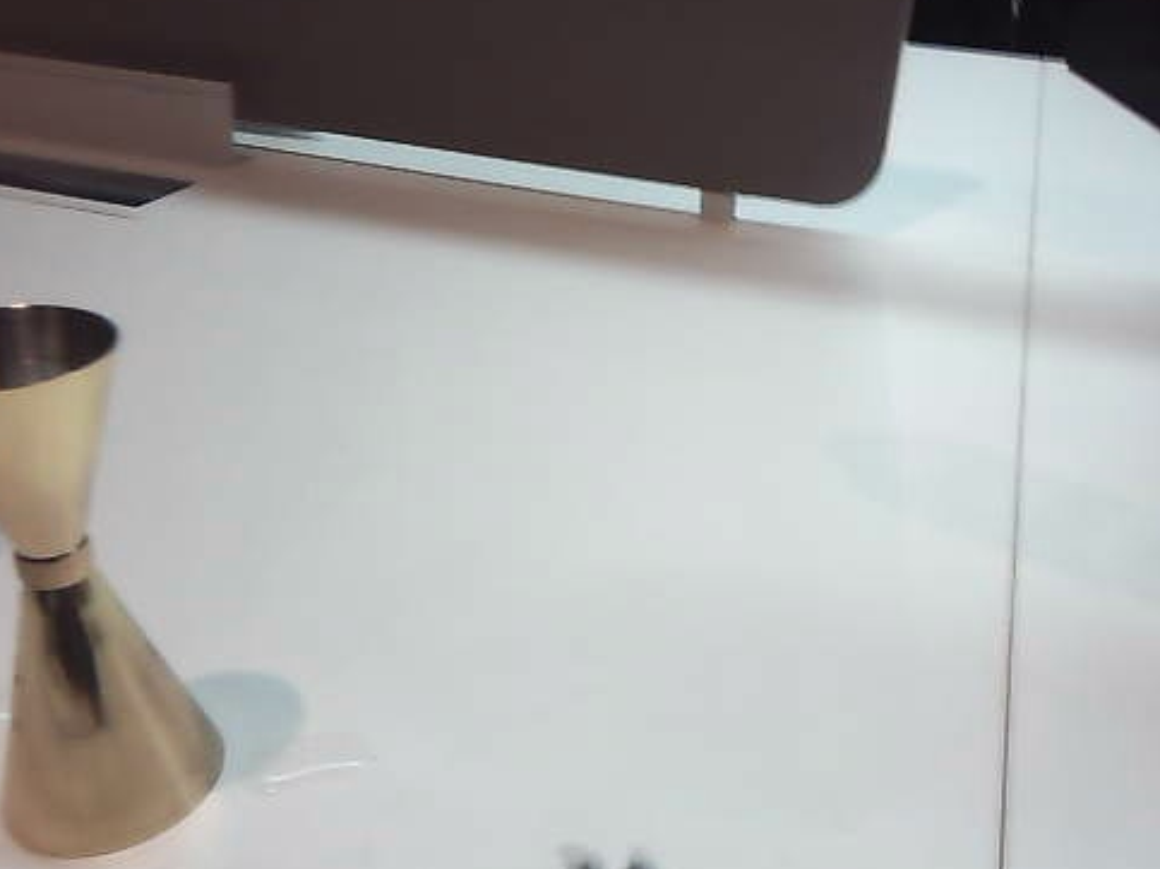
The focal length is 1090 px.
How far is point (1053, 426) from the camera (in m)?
0.492
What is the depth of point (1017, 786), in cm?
30.3
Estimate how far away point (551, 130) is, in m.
0.685
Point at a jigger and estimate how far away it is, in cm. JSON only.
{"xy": [114, 752], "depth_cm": 26.2}
